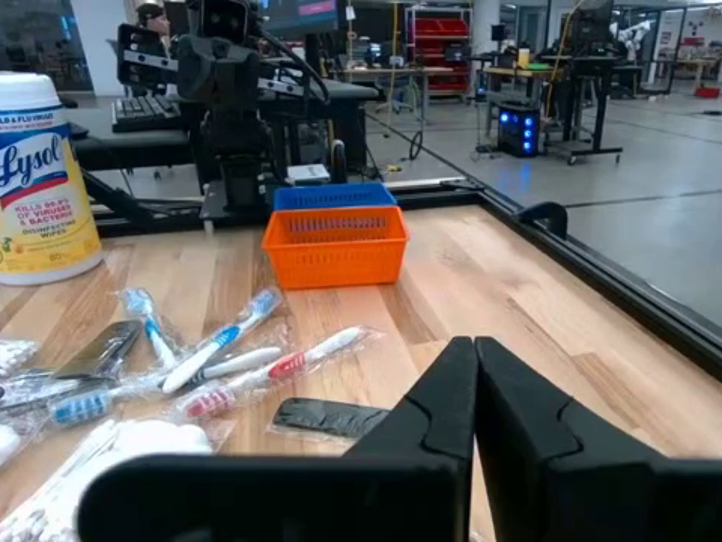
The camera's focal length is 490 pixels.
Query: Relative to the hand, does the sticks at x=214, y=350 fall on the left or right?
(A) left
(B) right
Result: A
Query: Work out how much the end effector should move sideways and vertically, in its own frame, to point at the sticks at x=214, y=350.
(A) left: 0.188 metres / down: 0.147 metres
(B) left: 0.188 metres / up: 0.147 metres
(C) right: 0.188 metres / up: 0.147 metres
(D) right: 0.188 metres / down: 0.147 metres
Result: A
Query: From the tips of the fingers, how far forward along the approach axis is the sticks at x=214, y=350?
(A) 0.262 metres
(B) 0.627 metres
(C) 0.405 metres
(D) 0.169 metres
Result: A
